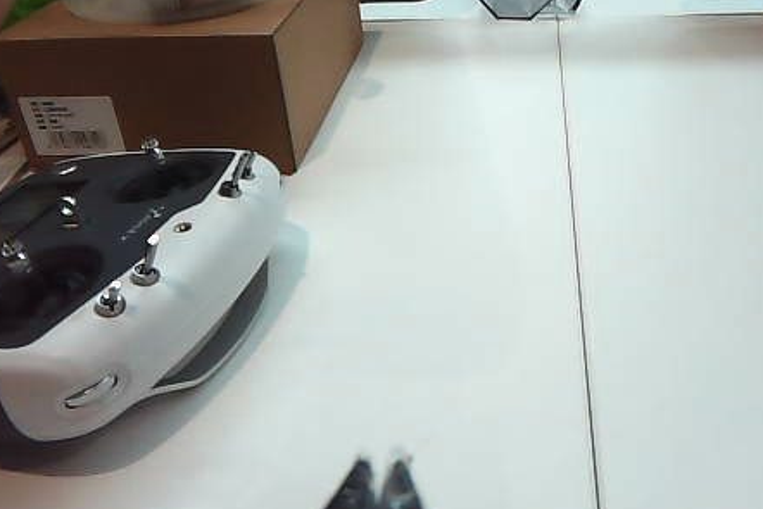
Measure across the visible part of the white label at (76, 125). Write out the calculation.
Physical size: about 5.9 cm
Opposite edges: (26, 125), (118, 125)
Apparent size = 118 - 26 = 92 px
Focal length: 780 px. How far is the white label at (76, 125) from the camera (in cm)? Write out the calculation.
Distance from the camera = focal length * physical size / apparent size = 780 * 5.9 / 92 = 50.0 cm
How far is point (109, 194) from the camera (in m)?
0.38
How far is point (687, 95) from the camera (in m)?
0.57
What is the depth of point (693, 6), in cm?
75.2
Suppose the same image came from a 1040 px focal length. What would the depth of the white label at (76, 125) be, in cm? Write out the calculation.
Distance from the camera = focal length * physical size / apparent size = 1040 * 5.9 / 92 = 66.7 cm
